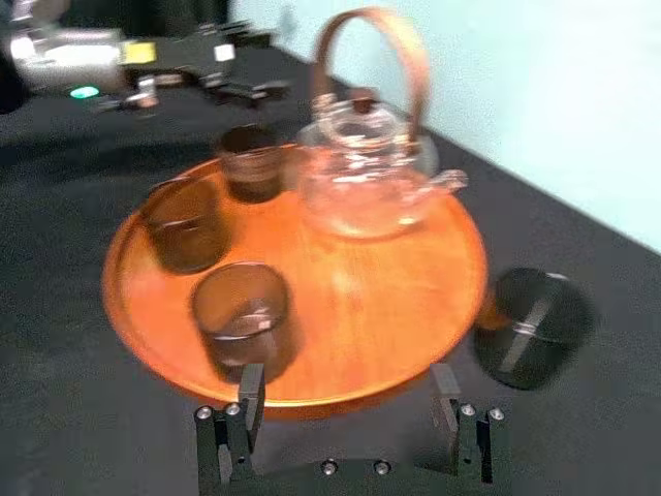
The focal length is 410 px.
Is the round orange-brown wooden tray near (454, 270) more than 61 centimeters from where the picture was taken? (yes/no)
No
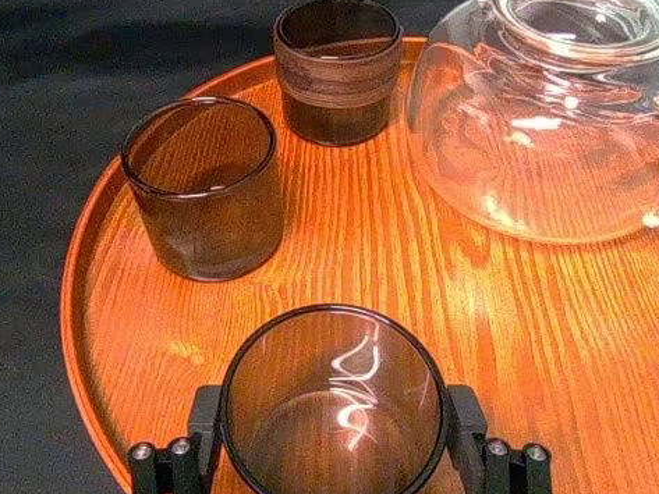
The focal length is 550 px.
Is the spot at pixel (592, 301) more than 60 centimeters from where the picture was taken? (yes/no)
No
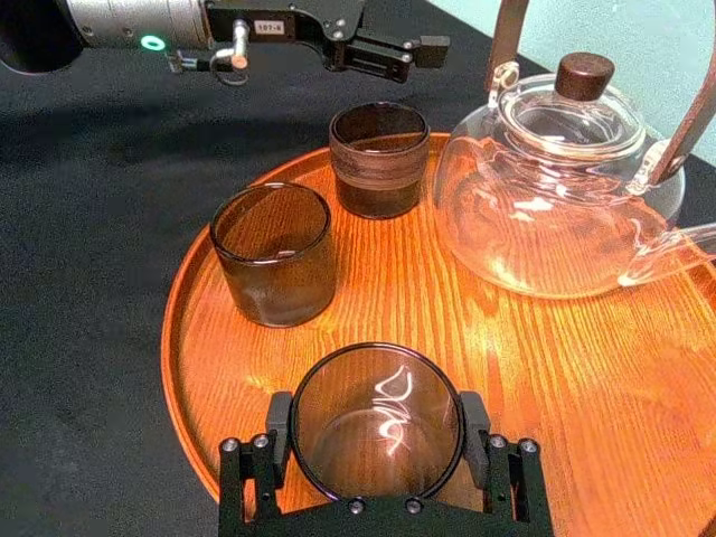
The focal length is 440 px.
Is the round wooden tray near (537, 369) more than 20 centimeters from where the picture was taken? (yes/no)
Yes
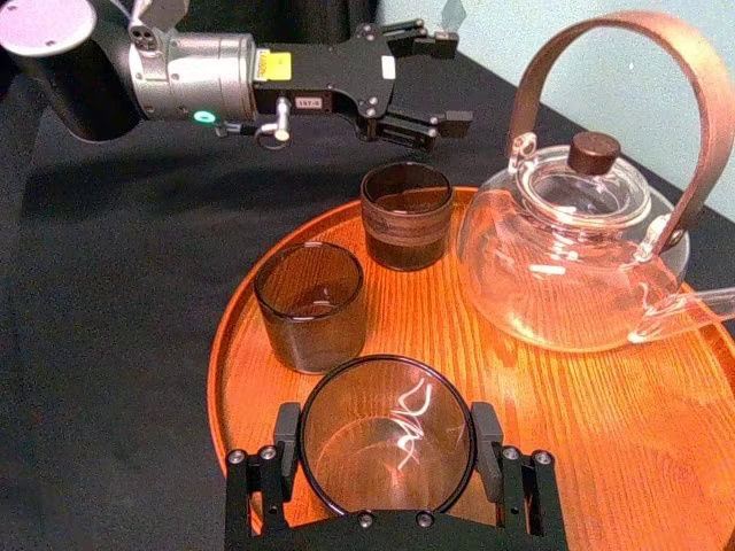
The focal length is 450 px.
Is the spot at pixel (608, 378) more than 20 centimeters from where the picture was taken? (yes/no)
Yes
